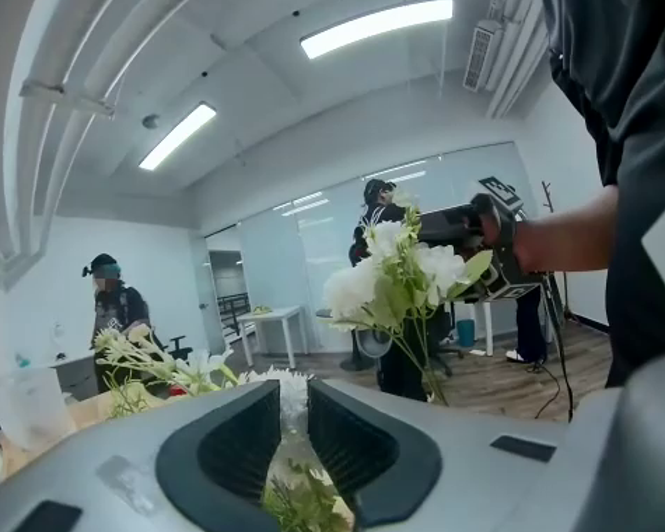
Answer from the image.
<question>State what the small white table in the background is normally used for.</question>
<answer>A table is normally used for holding things on its flat top.</answer>
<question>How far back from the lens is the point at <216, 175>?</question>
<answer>Somewhere near 3.18 metres.</answer>
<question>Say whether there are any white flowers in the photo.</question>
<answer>Yes, there are white flowers in the photo.</answer>
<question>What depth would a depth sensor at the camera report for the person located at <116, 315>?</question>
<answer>Somewhere near 1.03 metres.</answer>
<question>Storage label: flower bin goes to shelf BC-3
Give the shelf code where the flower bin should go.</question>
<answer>Shelf BC-3</answer>
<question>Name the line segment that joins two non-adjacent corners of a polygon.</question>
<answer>It is called a diagonal.</answer>
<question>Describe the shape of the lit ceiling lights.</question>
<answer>The ceiling lights are long, narrow rectangles that look slightly curved in this view.</answer>
